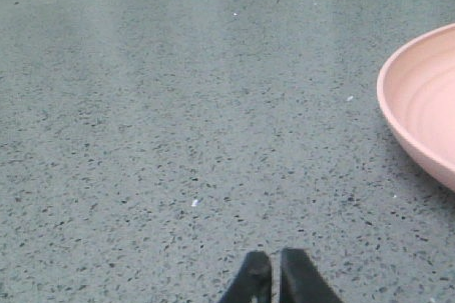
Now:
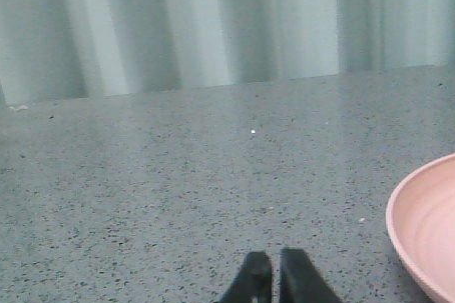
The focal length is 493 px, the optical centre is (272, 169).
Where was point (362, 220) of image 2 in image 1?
[350, 98]
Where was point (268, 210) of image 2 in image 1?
[250, 91]
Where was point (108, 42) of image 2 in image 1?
out of view
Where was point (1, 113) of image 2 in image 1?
out of view
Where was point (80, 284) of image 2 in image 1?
[51, 164]
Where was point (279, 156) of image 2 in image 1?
[263, 38]
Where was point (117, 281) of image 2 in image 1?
[90, 161]
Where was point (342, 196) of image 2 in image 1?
[330, 75]
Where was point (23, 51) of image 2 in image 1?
out of view
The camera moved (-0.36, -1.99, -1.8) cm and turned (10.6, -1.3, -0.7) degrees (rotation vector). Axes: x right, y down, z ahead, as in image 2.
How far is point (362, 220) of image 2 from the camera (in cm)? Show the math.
Same point in image 1: (350, 98)
Lens distortion: small
Without the rotation = (350, 98) rotated by (-10.6, 1.3, 0.7) degrees = (361, 191)
Shift in y = 191 − 220 = -29 px
Pixels from centre = 191 − 169 = 22 px
Depth = (focal length × move down − pixels from centre × move ahead) / shift = (493 × (-1.99) − 22 × (-1.8)) / (-29) = (-981.07 − (-39.6)) / (-29) = -941.47 / (-29) = 32.5 cm
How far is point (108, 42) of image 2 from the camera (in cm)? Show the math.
Same point in image 1: out of view, so can't triangulate
Depth by eye ≈ 68.9 cm
